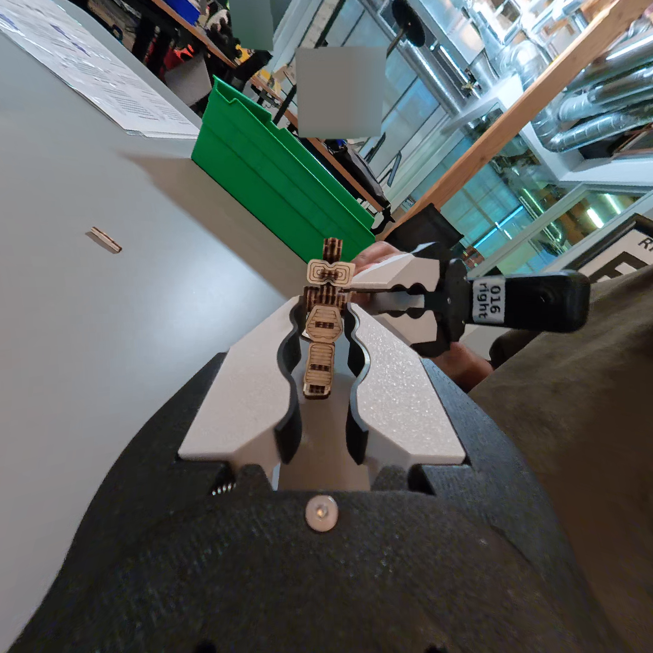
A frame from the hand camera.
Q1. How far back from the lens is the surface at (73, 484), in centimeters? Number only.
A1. 10.7

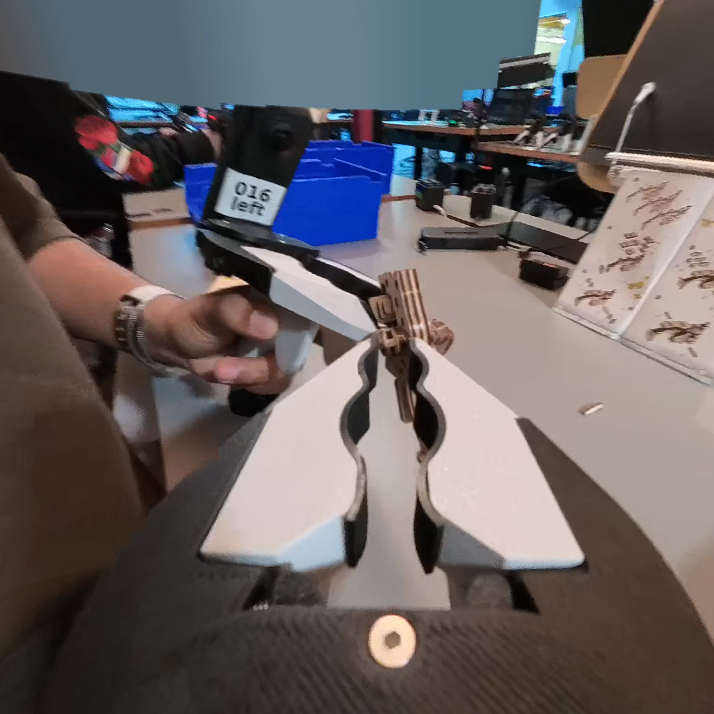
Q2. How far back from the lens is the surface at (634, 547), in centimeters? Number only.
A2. 5.9

